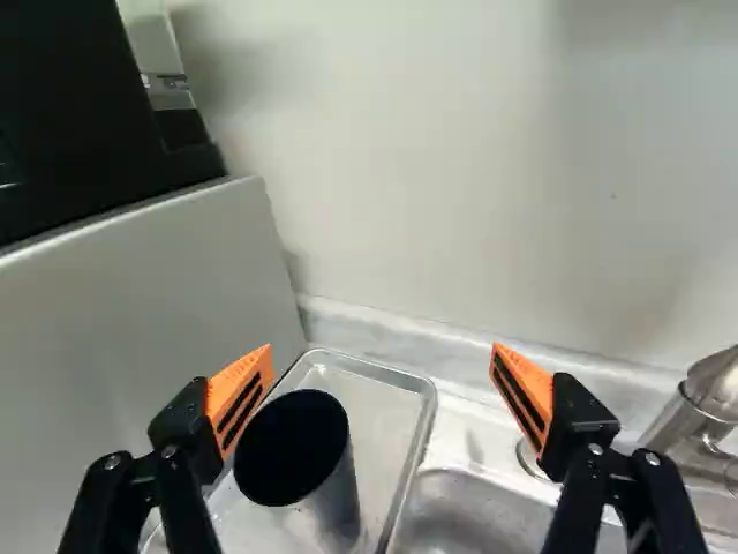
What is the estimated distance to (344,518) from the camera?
0.806ft

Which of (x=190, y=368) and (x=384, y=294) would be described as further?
(x=384, y=294)

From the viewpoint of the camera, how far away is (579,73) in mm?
236

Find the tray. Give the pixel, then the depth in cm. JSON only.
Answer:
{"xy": [388, 421], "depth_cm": 39.4}

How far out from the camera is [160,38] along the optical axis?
0.26 meters

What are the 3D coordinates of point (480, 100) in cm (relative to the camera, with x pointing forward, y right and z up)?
(27.3, 10.0, 18.6)

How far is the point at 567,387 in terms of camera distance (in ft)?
0.39

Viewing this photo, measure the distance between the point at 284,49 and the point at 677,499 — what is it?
1.524 feet

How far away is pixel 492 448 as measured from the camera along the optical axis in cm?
36.2

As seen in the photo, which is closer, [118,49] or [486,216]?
[118,49]

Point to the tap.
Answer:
(706,392)

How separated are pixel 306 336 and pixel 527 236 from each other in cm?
40.2

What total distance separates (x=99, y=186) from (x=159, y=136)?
7.4 centimetres

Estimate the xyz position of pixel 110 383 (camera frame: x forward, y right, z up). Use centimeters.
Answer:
(22.4, -22.3, -8.0)

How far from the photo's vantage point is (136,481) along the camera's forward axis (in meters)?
0.10

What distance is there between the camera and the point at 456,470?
0.34 metres

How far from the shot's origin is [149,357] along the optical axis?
250mm

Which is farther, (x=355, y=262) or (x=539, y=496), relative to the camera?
(x=355, y=262)
